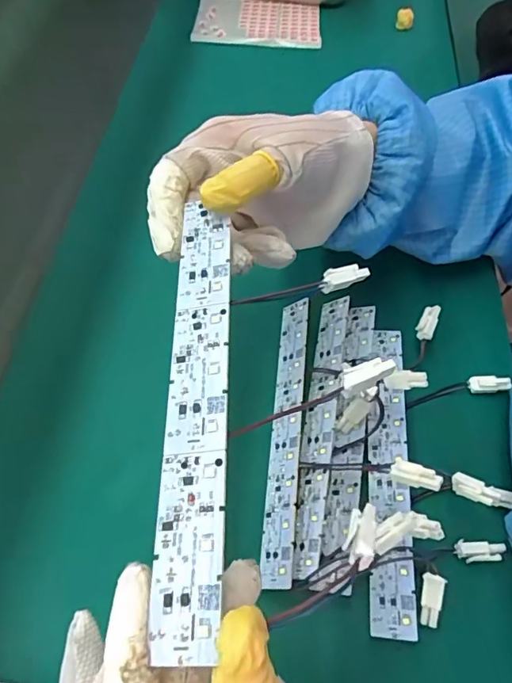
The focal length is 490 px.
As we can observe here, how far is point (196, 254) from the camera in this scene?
22.4 centimetres

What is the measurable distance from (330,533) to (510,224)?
263 millimetres

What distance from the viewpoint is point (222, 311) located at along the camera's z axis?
206mm

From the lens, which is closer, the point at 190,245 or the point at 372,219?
the point at 190,245

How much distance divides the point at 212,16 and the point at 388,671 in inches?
27.13

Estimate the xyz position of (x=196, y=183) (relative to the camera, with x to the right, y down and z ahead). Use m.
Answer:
(-0.032, -0.084, 0.261)

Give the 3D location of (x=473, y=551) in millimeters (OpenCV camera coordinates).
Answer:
(125, 121, 281)

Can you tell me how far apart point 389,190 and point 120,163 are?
27.8cm

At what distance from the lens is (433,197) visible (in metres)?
0.322

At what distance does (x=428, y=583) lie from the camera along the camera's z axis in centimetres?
26.8

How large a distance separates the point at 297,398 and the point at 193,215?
5.54 inches

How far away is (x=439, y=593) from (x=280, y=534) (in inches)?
3.54

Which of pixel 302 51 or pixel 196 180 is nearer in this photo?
pixel 196 180

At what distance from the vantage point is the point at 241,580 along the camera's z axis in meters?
0.182

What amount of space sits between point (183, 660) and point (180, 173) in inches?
8.21

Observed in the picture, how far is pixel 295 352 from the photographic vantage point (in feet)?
1.122

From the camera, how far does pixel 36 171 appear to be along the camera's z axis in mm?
667

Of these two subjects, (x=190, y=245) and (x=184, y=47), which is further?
(x=184, y=47)

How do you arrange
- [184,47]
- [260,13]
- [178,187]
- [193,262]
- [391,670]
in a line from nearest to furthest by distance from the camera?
[193,262] < [178,187] < [391,670] < [184,47] < [260,13]

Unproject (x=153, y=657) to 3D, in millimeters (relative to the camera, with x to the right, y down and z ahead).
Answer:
(-30, 94, 145)

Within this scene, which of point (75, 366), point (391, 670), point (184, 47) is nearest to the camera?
point (391, 670)

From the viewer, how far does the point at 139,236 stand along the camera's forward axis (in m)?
0.459

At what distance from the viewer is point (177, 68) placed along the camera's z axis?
20.65 inches
